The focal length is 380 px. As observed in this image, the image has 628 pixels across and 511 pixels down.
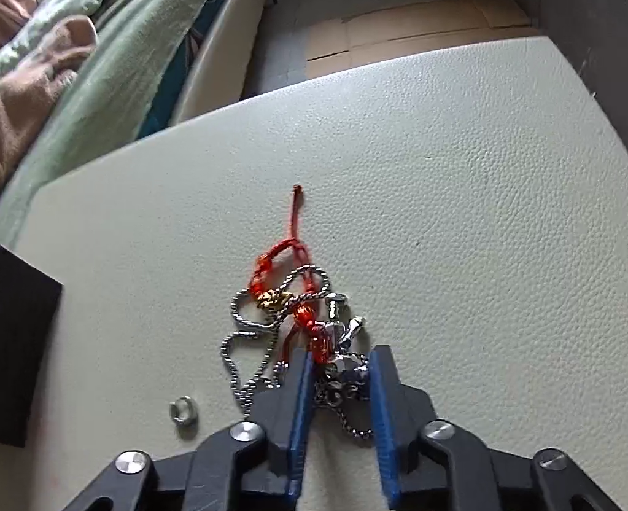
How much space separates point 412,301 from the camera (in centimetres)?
13.2

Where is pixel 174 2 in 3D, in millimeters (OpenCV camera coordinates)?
(-279, -490, 581)

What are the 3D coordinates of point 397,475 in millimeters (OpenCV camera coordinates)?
(16, 44, 65)

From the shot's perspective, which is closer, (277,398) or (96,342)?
(277,398)

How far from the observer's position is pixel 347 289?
143mm

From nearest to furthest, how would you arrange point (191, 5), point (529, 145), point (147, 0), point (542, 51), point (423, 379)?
point (423, 379) → point (529, 145) → point (542, 51) → point (147, 0) → point (191, 5)

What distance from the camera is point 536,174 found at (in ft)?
0.438

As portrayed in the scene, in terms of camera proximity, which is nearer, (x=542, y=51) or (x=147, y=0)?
(x=542, y=51)

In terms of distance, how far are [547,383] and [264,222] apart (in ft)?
0.441

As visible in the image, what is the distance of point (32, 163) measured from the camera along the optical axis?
13.61 inches

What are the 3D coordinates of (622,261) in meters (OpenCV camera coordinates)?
(0.112, 0.001, 0.104)

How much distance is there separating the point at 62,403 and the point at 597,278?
26.3 centimetres

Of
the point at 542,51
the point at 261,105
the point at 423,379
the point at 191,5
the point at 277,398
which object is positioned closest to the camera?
the point at 277,398

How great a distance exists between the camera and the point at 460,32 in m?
0.863

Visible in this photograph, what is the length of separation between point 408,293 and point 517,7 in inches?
47.94

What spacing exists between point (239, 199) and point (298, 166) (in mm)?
33

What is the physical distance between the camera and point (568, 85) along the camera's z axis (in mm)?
146

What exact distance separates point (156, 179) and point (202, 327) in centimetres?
11.3

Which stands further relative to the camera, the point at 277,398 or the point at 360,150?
the point at 360,150

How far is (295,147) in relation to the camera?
0.189 m

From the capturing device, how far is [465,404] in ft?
0.357

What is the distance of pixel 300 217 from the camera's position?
167mm

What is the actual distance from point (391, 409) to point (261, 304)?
0.263 ft
